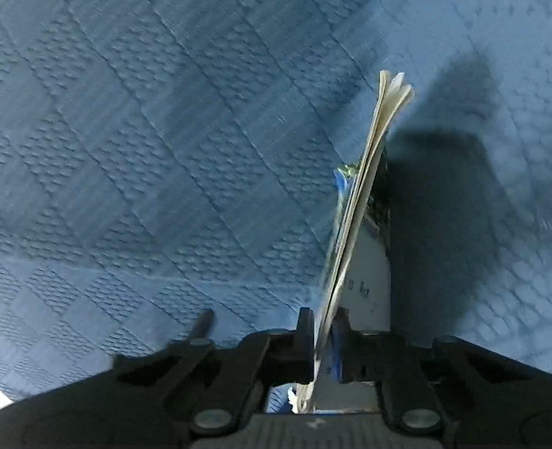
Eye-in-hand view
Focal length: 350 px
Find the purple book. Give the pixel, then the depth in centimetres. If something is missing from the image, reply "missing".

missing

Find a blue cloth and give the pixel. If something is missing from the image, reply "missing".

(x=121, y=126)

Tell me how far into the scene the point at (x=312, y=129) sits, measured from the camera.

It's 32.9 cm away.

